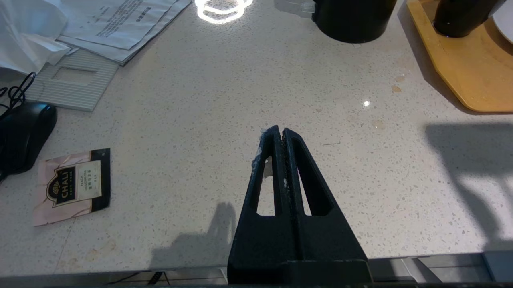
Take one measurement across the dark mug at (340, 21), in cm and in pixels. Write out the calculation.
Physical span ≈ 12.5 cm
Opposite edges: (314, 21), (387, 21)
Apparent span = 387 - 314 = 73 px
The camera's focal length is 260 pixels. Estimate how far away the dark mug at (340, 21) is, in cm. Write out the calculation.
Distance from the camera = focal length · physical span / apparent span = 260 · 12.5 / 73 = 44.5 cm
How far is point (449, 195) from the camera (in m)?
0.330
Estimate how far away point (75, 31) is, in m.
0.474
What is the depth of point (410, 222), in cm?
31.5
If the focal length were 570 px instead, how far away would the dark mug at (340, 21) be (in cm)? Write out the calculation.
Distance from the camera = focal length · physical span / apparent span = 570 · 12.5 / 73 = 97.6 cm
